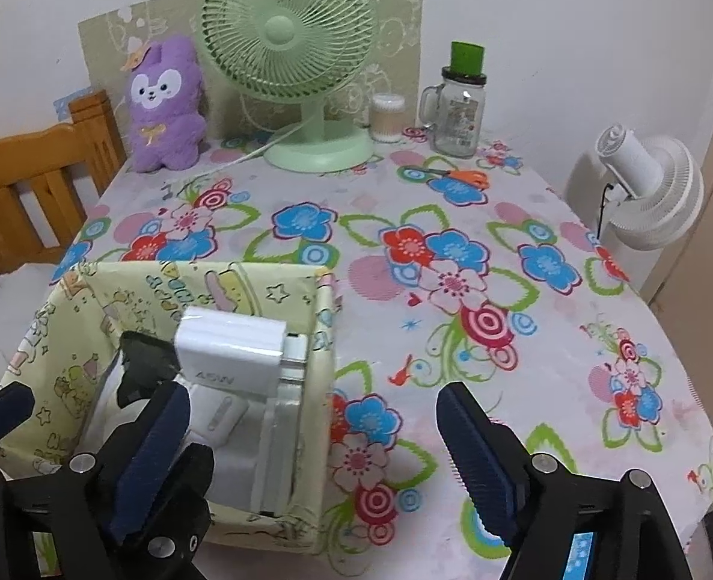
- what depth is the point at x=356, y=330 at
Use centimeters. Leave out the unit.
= 31.1
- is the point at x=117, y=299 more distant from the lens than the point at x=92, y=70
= no
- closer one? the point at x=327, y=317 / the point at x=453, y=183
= point at x=327, y=317
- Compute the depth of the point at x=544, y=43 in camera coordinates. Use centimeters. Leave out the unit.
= 54.7
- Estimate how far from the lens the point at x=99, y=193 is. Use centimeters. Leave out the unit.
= 56.7
